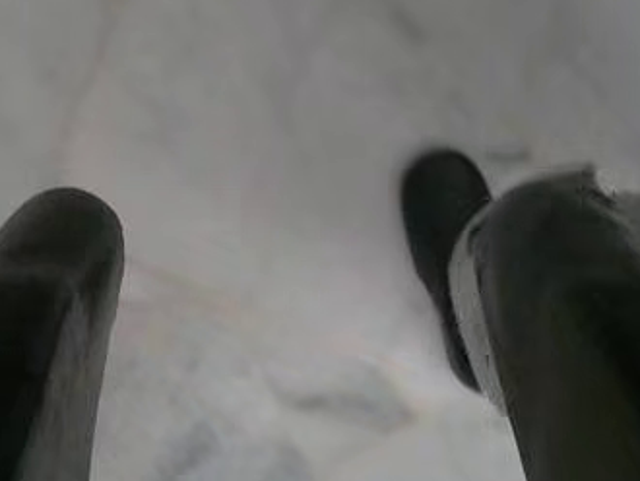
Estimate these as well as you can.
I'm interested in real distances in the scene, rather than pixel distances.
Prompt: How far is the spot at pixel (483, 66) to the spot at pixel (260, 450)?
Response: 13.9 inches

Prompt: distance from the spot at pixel (396, 286) to the spot at pixel (361, 82)?
Response: 6.3 inches

Prompt: How far off is the spot at pixel (291, 37) from whoever took this picture?
Response: 23.1 inches

Prompt: Estimate how far from the lens the spot at pixel (483, 66) is.
Response: 23.2 inches

Prompt: Where along the depth axis is the spot at pixel (441, 416), counting from the camera?
Response: 25.5 inches

